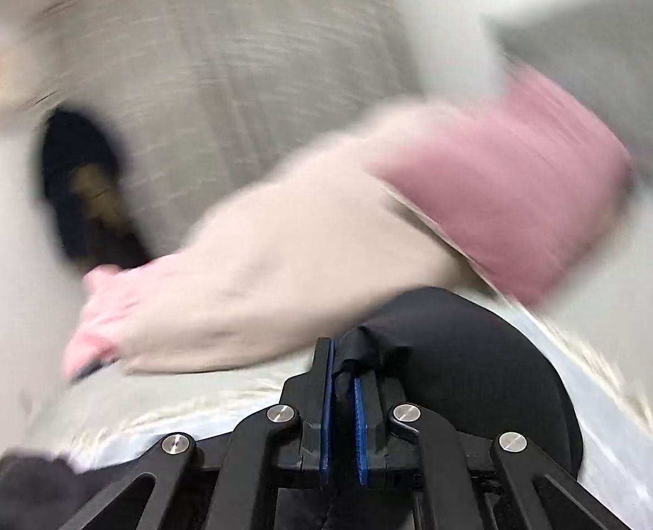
[request] Estimate, in the real 3D scene, the distance from pixel <465, 211> to pixel <379, 14>.
[reply] 2.083 m
[request] Depth reading at pixel <225, 356>?
[reply] 0.680 m
[request] Camera-to-pixel <519, 171> range?
[reply] 0.561 m
[request] Let me know the depth of pixel <465, 211>.
[reply] 0.583 m
[request] Pixel <521, 173> and pixel <60, 260>: distance?
[reply] 2.278 m
[request] From this vantage point, how far off is pixel <379, 14>?
[reply] 1.869 m
[request] How far into the scene is pixel <60, 260>, counting from the camera?
[reply] 1.623 m
